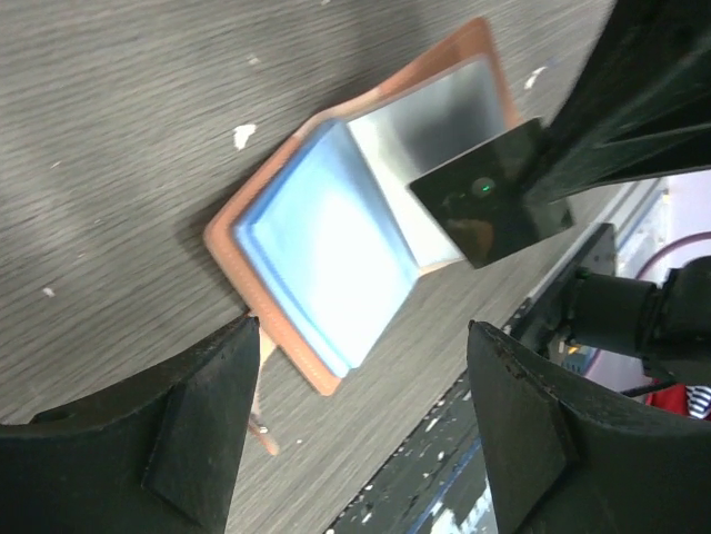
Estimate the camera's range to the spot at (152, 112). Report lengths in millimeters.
155 millimeters.
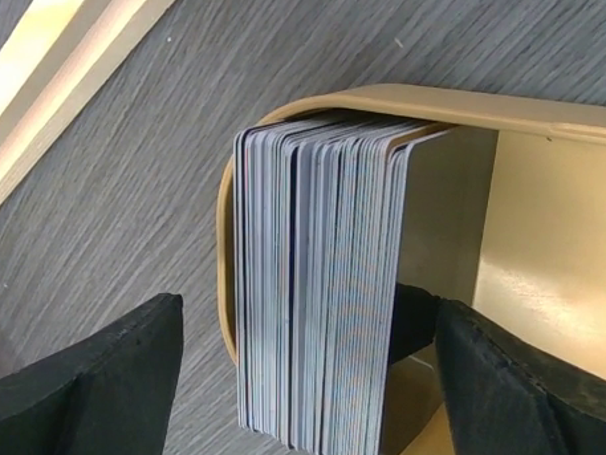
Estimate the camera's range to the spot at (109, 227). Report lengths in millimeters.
249 millimeters.
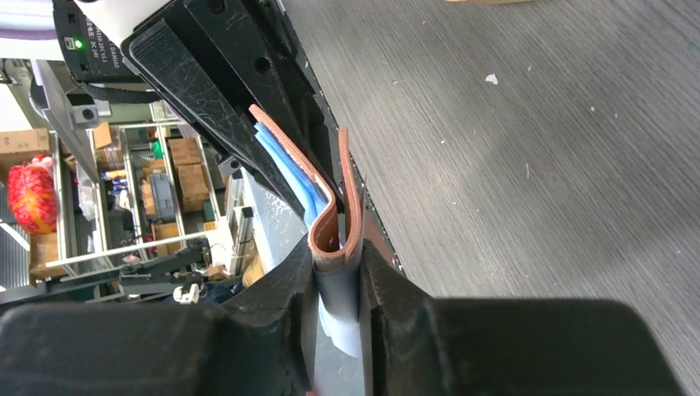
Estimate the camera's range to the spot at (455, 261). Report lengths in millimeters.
295 millimeters.
